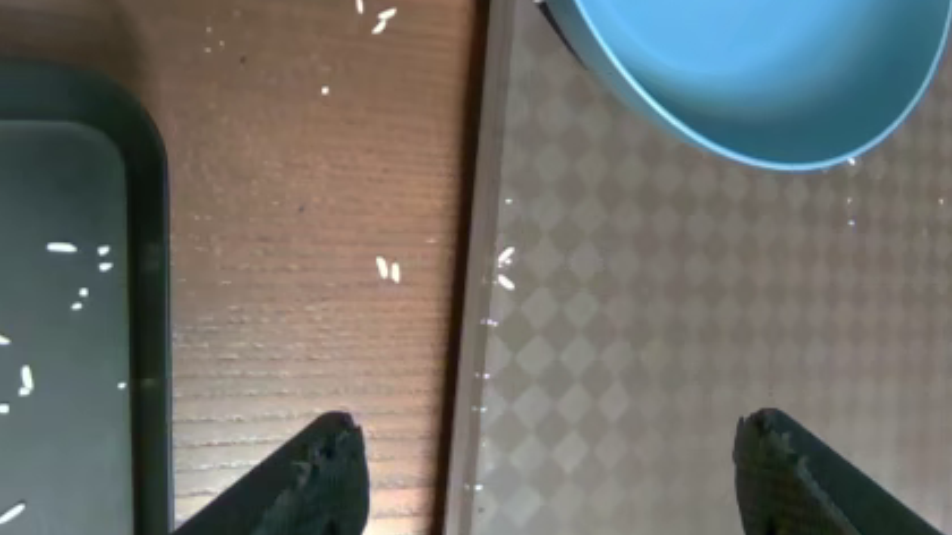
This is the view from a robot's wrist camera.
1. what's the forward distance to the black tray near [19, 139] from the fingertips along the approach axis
The black tray is 11.1 centimetres ahead.
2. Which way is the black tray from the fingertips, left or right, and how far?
Around 14.1 centimetres left.
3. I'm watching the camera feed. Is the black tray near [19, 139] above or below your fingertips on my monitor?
The black tray near [19, 139] appears above the fingertips in the image.
